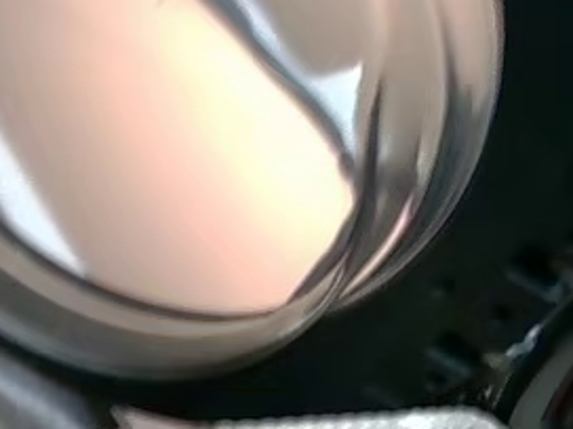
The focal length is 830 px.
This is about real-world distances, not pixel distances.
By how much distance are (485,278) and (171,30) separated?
0.608ft

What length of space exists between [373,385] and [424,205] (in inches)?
4.97

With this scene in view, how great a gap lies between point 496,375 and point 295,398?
11.1 centimetres

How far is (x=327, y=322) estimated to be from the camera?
1.422 ft

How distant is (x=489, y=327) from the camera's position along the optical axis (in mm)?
424

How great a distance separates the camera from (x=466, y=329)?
426 mm

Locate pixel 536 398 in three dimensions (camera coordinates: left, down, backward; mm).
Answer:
(-139, 103, -467)

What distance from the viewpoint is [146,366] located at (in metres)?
0.406

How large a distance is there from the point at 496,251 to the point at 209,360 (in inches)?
5.71

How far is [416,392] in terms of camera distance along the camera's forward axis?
45.7 cm

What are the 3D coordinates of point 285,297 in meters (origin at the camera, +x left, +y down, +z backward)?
(0.000, 0.041, -0.411)

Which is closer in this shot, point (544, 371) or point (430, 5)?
point (430, 5)

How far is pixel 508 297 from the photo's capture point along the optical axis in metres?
0.411

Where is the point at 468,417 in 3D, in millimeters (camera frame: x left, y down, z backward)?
(-102, 113, -463)

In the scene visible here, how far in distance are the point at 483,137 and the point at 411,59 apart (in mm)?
50

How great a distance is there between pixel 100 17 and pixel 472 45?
15.0cm

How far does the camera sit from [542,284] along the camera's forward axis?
40.6cm

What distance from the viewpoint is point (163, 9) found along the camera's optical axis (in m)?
0.347

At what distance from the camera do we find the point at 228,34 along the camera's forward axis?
0.347 metres
